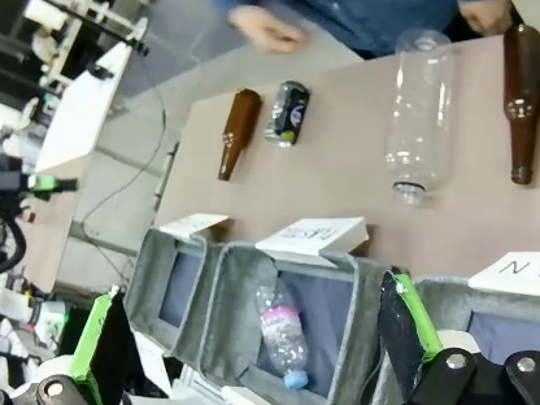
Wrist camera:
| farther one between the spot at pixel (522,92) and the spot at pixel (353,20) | The spot at pixel (353,20). |
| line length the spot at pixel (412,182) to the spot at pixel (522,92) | 18.4 cm. |
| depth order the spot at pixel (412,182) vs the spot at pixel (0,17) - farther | The spot at pixel (0,17). |
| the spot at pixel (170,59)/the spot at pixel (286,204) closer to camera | The spot at pixel (286,204). |
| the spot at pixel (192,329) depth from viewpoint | 75.9 cm. |
